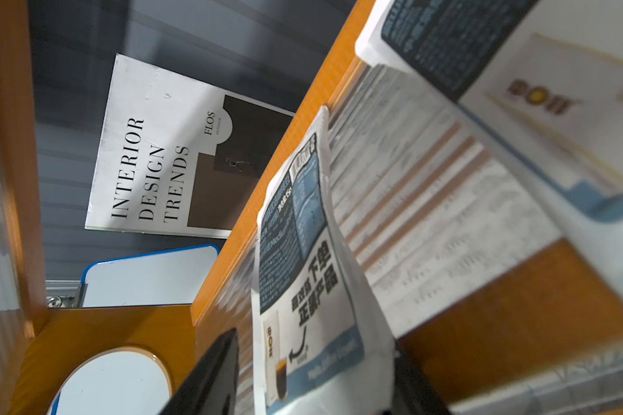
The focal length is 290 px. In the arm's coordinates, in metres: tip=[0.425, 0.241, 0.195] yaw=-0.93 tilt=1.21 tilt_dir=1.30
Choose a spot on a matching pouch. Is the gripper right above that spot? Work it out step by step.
Matching pouch: pixel (580, 85)
Where the gripper would land: (315, 349)
Offset right in the image ≈ 0.078 m
Offset up in the image ≈ 0.054 m
Image right, in the arm's axes = (cos(yaw), sin(yaw)) = (cos(-0.93), sin(-0.93)) = (0.598, -0.802)
Image up, in the arm's axes = (-sin(yaw), cos(yaw)) = (0.802, 0.598)
Move = offset right × image right + offset up × image up = 0.078 × (0.598, -0.802) + 0.054 × (0.802, 0.598) = (0.090, -0.030) m
Goal = tip + move = (0.425, 0.241) + (0.090, -0.030) = (0.515, 0.211) m
Distance to move = √(0.090² + (-0.030)²) = 0.095 m
Lined up (within 0.02 m)? 0.095 ≥ 0.02, so no
